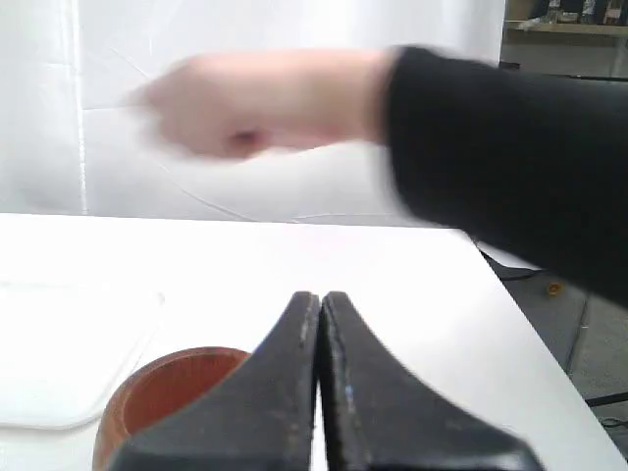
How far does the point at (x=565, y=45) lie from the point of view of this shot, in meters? 2.23 meters
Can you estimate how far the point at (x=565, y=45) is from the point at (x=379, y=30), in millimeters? 1930 millimeters
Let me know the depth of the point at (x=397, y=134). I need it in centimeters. 23 centimeters
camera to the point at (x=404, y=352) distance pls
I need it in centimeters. 46 centimeters
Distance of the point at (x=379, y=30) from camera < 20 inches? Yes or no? no
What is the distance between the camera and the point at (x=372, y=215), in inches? 32 inches
